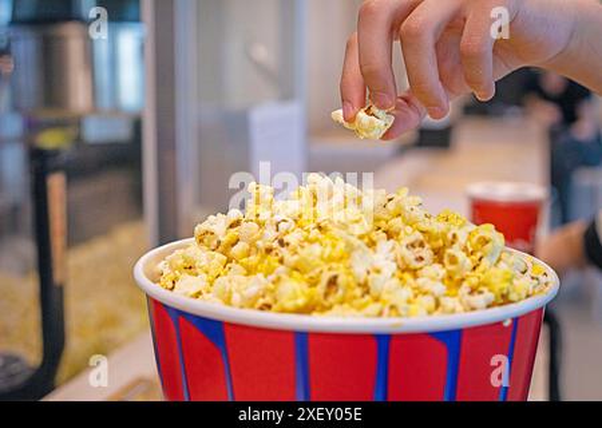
Going by longest dimension, the larger of the white rim of bucket near x=327, y=320 and the piece of popcorn near x=367, y=122 is the white rim of bucket.
